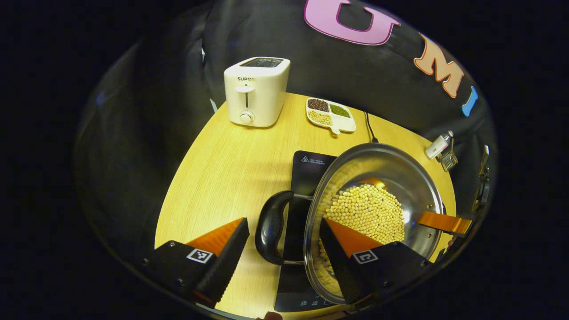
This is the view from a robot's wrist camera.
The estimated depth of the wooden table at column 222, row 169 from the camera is 26.8 centimeters.
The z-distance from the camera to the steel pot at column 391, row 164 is 20.0 centimeters.
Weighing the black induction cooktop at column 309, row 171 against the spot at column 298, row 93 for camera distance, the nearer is the black induction cooktop at column 309, row 171.
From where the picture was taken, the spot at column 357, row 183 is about 21.3 centimeters away.
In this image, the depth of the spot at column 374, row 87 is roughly 36.2 centimeters.
